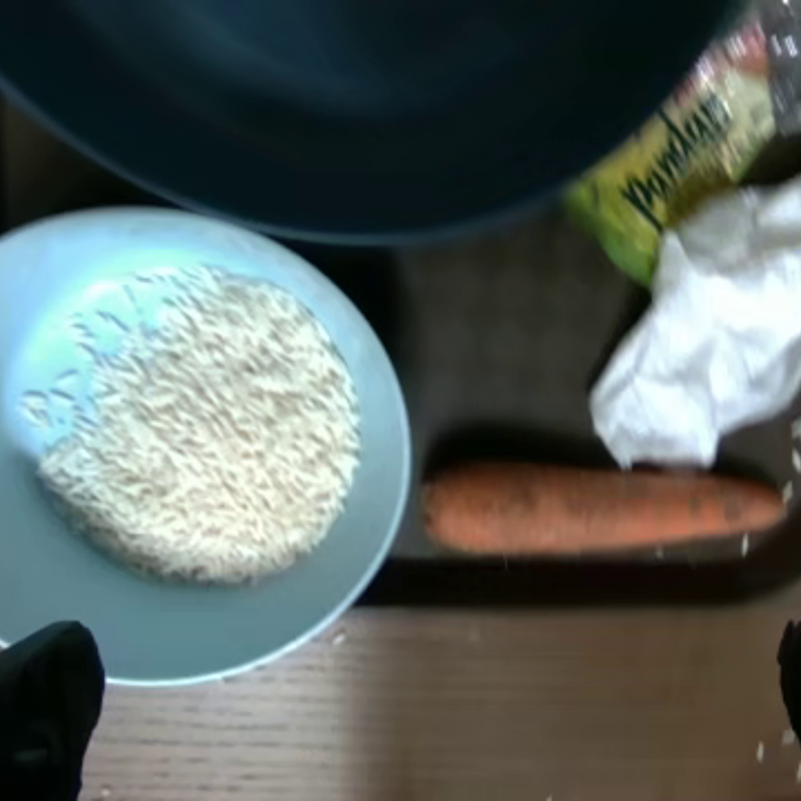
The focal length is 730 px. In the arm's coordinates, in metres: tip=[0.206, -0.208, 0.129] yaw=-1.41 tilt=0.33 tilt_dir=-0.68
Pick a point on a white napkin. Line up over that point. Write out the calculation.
White napkin: at (777, 265)
Where the gripper would land: (339, 422)
Gap right in the image: about 0.133 m
Gap up in the image: about 0.045 m
Image right, in the arm's axes = (cos(yaw), sin(yaw)) = (cos(-1.41), sin(-1.41)) = (0.160, -0.987)
Image up, in the arm's axes = (-sin(yaw), cos(yaw)) = (0.987, 0.160)
Move = gap right * image right + gap up * image up = 0.133 * (0.160, -0.987) + 0.045 * (0.987, 0.160) = (0.066, -0.124) m
Goal = tip + move = (0.206, -0.208) + (0.066, -0.124) = (0.272, -0.332) m
Distance to move = sqrt(0.066^2 + (-0.124)^2) = 0.140 m
Lined up to begin with (within 0.02 m)? 0.140 >= 0.02, so no
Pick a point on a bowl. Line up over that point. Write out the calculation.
Bowl: at (16, 570)
Where the gripper would land: (339, 422)
Gap right in the image: about -0.087 m
Gap up in the image: about -0.035 m
Image right, in the arm's axes = (cos(yaw), sin(yaw)) = (cos(-1.41), sin(-1.41)) = (0.160, -0.987)
Image up, in the arm's axes = (-sin(yaw), cos(yaw)) = (0.987, 0.160)
Move = gap right * image right + gap up * image up = -0.087 * (0.160, -0.987) + (-0.035) * (0.987, 0.160) = (-0.048, 0.080) m
Goal = tip + move = (0.206, -0.208) + (-0.048, 0.080) = (0.158, -0.128) m
Distance to move = sqrt((-0.048)^2 + 0.080^2) = 0.093 m
Lined up to begin with (within 0.02 m)? 0.093 >= 0.02, so no
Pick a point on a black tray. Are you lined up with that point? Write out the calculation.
Black tray: at (499, 310)
Where the gripper would land: (339, 422)
Gap right in the image: about 0.052 m
Gap up in the image: about 0.029 m
Image right, in the arm's axes = (cos(yaw), sin(yaw)) = (cos(-1.41), sin(-1.41)) = (0.160, -0.987)
Image up, in the arm's axes = (-sin(yaw), cos(yaw)) = (0.987, 0.160)
Move = gap right * image right + gap up * image up = 0.052 * (0.160, -0.987) + 0.029 * (0.987, 0.160) = (0.037, -0.047) m
Goal = tip + move = (0.206, -0.208) + (0.037, -0.047) = (0.243, -0.255) m
Distance to move = sqrt(0.037^2 + (-0.047)^2) = 0.060 m
Lined up (within 0.02 m)? 0.060 >= 0.02, so no
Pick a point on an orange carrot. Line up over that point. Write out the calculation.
Orange carrot: at (510, 510)
Where the gripper would land: (339, 422)
Gap right in the image: about 0.049 m
Gap up in the image: about -0.027 m
Image right, in the arm's axes = (cos(yaw), sin(yaw)) = (cos(-1.41), sin(-1.41)) = (0.160, -0.987)
Image up, in the arm's axes = (-sin(yaw), cos(yaw)) = (0.987, 0.160)
Move = gap right * image right + gap up * image up = 0.049 * (0.160, -0.987) + (-0.027) * (0.987, 0.160) = (-0.019, -0.053) m
Goal = tip + move = (0.206, -0.208) + (-0.019, -0.053) = (0.187, -0.261) m
Distance to move = sqrt((-0.019)^2 + (-0.053)^2) = 0.056 m
Lined up to begin with (within 0.02 m)? 0.056 >= 0.02, so no
